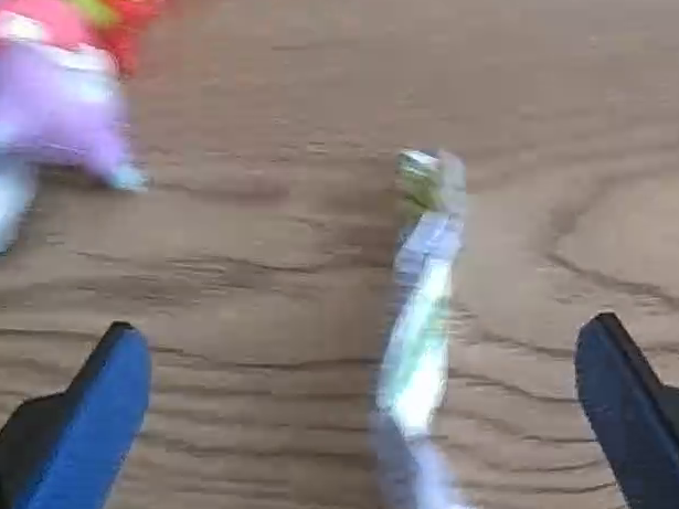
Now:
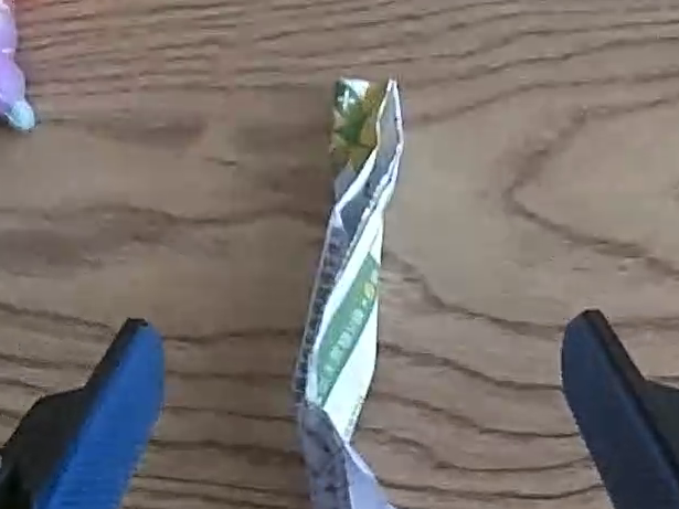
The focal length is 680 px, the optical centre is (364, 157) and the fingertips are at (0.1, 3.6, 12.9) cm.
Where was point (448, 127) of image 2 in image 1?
[497, 192]
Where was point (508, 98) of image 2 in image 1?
[547, 168]
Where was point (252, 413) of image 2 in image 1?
[332, 426]
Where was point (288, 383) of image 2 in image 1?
[363, 401]
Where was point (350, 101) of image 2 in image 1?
[413, 169]
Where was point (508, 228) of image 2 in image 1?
[547, 273]
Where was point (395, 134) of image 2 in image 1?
[452, 197]
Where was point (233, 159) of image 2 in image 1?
[313, 219]
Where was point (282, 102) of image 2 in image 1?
[354, 170]
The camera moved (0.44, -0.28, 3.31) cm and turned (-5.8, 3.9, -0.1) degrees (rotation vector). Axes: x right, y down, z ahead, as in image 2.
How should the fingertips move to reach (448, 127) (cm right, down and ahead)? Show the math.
Same point in image 1: (497, 192)
Lens distortion: small
Without the rotation = (497, 192) rotated by (5.8, -3.9, 0.1) degrees = (449, 123)
Disparity in y = 123 - 127 = -4 px, too small to triangulate
Depth by eye ≈ 16.3 cm
Right of the camera = (x - centre x) * depth / focal length = (448 - 364) * 16.3 / 680 = 2.0 cm
Down from the camera = (y - centre y) * depth / focal length = (127 - 157) * 16.3 / 680 = -0.7 cm
Offset = (right, down, depth) - fingertips = (2.0, -0.7, 16.3) - (0.1, 3.6, 12.9) = (1.9, -4.3, 3.4) cm
Would closing now pinch that exact spot? no
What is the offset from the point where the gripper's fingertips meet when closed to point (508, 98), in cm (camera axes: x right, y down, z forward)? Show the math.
Same point in image 1: (547, 168)
Lens distortion: too large to triangulate
Depth by eye ≈ 16.5 cm
Right of the camera = (x - centre x) * depth / focal length = (508 - 364) * 16.5 / 680 = 3.5 cm
Down from the camera = (y - centre y) * depth / focal length = (98 - 157) * 16.5 / 680 = -1.4 cm
Offset = (right, down, depth) - fingertips = (3.5, -1.4, 16.5) - (0.1, 3.6, 12.9) = (3.4, -5.0, 3.6) cm
Would closing now pinch that exact spot? no
